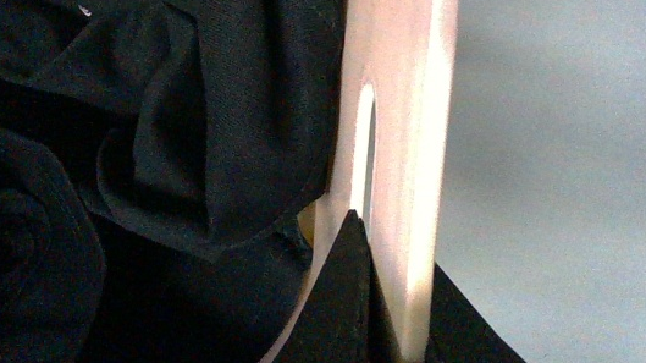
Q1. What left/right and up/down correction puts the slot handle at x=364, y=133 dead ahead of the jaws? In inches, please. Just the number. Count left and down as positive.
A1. (-0.1, -0.4)

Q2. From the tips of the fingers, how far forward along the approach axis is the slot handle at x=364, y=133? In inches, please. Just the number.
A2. 0.8

